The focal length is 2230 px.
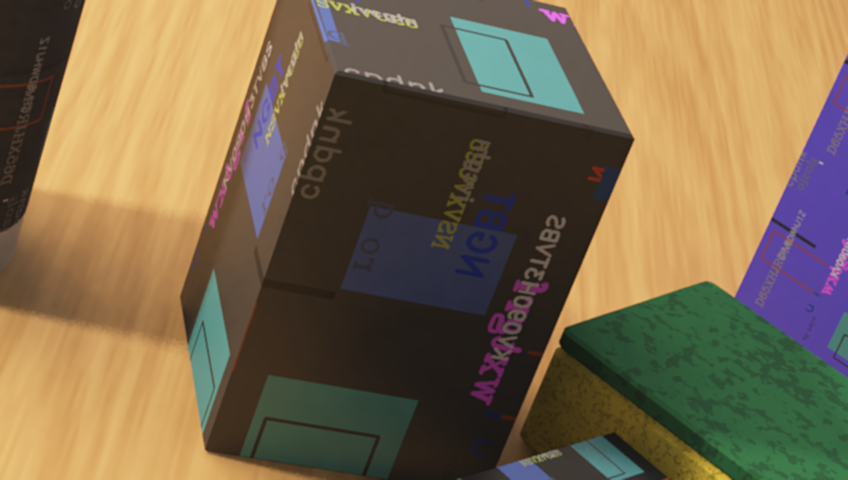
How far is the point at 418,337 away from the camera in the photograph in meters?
0.553

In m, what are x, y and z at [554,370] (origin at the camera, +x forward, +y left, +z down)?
(0.599, -0.035, 0.035)

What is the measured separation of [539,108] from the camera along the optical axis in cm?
52.9

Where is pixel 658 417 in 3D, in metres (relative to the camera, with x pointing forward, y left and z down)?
(0.580, -0.061, 0.046)

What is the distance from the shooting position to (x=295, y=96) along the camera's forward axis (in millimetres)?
539

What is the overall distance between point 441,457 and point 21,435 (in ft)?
0.354

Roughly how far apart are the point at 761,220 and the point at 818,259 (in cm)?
10.9

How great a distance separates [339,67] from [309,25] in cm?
3.1

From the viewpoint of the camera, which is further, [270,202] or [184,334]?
[184,334]

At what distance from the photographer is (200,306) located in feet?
1.945

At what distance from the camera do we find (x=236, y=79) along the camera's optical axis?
0.749 m

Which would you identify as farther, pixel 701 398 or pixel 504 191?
pixel 701 398

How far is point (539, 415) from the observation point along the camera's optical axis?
23.84 inches

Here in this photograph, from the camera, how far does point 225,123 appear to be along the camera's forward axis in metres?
0.719

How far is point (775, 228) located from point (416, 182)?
0.195 m

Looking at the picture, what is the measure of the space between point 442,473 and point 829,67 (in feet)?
1.402

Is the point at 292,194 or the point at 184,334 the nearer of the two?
the point at 292,194

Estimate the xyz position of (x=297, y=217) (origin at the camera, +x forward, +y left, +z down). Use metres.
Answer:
(0.529, 0.030, -0.005)

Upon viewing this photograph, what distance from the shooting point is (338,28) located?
0.531 meters

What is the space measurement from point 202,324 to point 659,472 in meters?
0.125

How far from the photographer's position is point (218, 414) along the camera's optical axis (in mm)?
555
